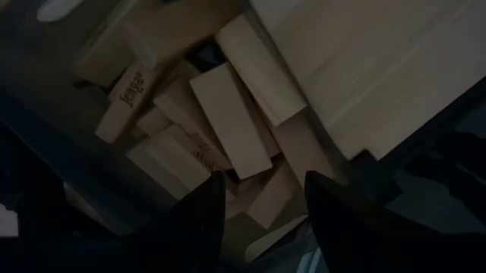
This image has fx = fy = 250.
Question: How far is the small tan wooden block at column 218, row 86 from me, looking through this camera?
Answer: 0.149 m.

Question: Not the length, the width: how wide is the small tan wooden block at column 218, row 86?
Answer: 0.025 m.

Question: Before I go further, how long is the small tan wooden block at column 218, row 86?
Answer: 0.072 m.

